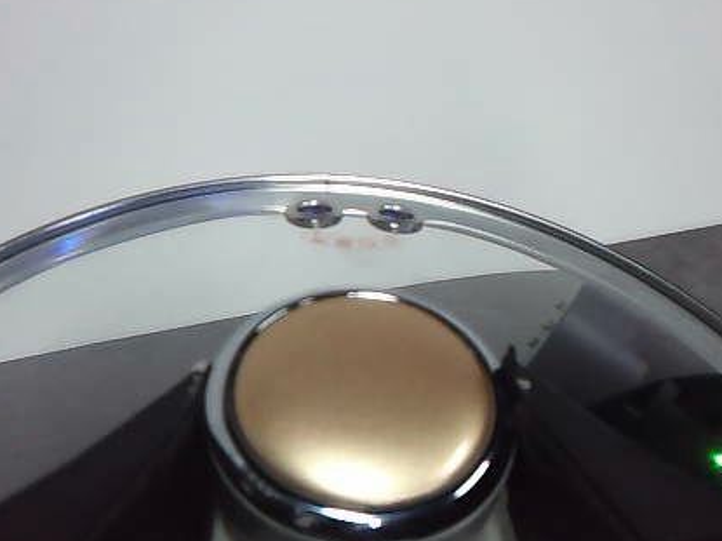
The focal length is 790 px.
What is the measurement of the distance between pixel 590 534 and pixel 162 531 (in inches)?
1.99

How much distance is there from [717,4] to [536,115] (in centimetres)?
25.3

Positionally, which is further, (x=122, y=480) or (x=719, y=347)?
(x=719, y=347)

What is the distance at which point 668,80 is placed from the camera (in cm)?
95.7

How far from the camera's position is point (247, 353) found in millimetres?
108

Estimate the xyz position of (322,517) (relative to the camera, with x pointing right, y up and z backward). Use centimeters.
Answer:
(-0.4, -2.8, -9.3)

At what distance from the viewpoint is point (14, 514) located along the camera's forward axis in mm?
85

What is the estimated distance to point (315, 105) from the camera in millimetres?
819

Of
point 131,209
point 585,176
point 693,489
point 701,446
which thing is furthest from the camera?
point 585,176

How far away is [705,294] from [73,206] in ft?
2.343

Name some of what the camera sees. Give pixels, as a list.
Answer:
- glass lid (103, 280)

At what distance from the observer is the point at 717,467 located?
0.166 metres

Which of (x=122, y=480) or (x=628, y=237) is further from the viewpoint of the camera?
(x=628, y=237)

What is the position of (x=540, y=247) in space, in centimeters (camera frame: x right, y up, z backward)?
(4.4, 0.6, -19.5)

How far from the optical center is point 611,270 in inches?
7.46

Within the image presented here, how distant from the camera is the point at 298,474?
96 mm

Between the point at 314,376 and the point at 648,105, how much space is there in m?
0.956

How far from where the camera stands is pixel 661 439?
17.1cm
